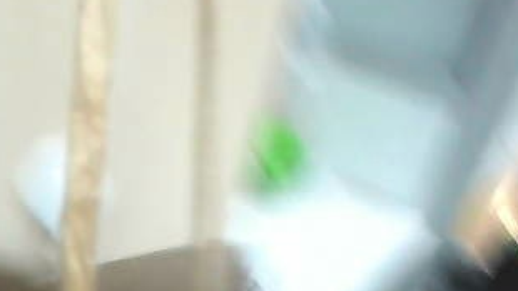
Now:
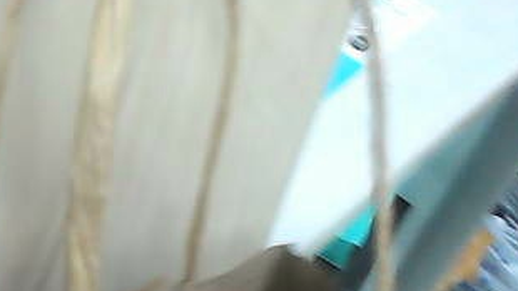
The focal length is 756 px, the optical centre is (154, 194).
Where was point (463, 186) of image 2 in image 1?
out of view
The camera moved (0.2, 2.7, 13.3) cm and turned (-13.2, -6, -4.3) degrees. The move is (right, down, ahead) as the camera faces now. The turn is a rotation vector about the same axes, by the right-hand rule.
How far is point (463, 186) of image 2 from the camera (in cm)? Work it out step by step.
In image 1: out of view, so can't triangulate
Depth: about 84.2 cm
